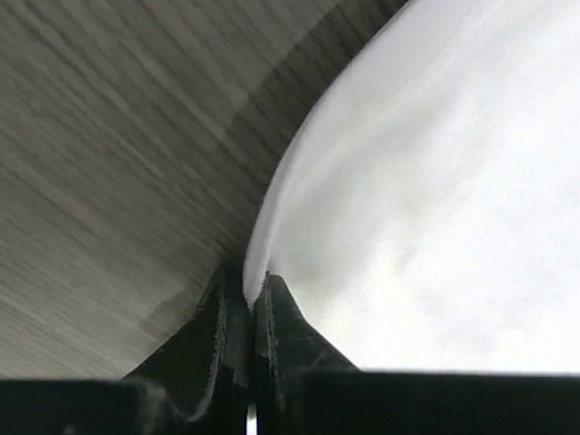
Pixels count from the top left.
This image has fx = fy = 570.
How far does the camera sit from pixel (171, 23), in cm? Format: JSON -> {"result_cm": 11}
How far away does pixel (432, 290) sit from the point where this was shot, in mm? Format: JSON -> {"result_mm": 178}
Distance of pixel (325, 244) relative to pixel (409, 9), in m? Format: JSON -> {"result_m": 0.06}
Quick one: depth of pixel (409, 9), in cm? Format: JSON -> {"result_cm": 13}
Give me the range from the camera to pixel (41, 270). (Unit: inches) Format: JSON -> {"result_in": 5}
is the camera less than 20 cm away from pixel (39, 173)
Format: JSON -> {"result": true}
